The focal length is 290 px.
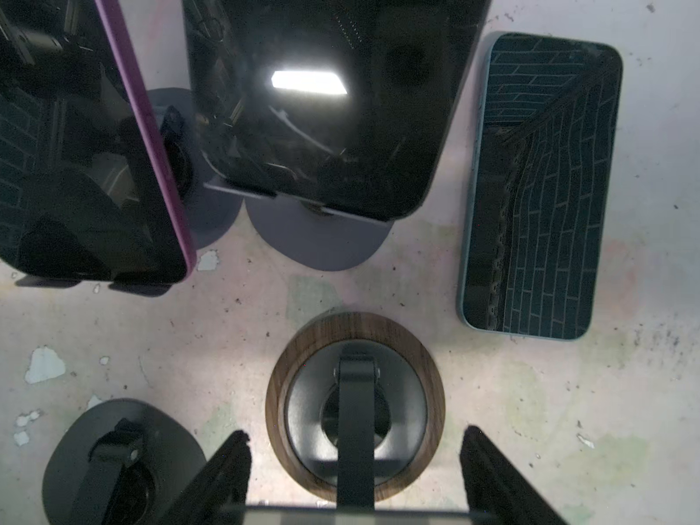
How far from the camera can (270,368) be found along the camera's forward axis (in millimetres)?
159

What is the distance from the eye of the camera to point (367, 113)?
0.260ft

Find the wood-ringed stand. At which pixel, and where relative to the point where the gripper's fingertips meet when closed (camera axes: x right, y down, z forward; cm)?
(275,409), offset (-3.3, 0.8, 3.9)

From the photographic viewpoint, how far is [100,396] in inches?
6.17

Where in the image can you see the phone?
[297,515]

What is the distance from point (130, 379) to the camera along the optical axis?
0.516ft

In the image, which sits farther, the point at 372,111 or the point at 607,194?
the point at 607,194

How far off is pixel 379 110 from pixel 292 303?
108 mm

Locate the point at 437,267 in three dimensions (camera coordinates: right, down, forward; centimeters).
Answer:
(4.8, 0.3, 16.3)

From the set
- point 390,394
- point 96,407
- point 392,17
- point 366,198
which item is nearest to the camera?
point 392,17

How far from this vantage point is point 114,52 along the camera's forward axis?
0.076m

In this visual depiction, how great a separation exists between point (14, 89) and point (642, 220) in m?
0.269

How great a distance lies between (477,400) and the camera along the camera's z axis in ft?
0.528

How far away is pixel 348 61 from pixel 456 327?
13.2 centimetres

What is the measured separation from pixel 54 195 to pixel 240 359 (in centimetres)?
10.0

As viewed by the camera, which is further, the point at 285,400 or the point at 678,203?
the point at 678,203

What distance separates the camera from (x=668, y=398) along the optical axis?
0.164 metres

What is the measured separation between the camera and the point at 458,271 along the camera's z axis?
0.163m

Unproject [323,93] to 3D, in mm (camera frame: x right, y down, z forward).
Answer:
(-7, -41, 79)
